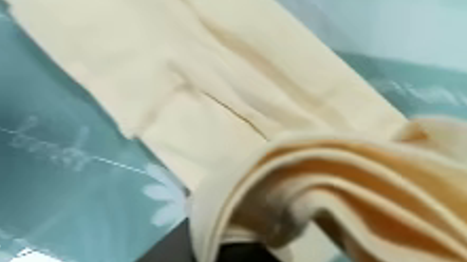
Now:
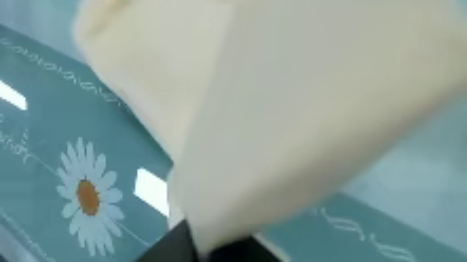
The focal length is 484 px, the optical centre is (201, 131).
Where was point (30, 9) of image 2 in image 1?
out of view
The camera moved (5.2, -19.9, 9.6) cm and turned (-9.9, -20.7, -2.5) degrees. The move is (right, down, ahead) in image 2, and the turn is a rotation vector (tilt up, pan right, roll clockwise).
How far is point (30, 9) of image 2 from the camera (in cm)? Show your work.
Match in image 1: out of view, so can't triangulate
Depth ≈ 51.7 cm
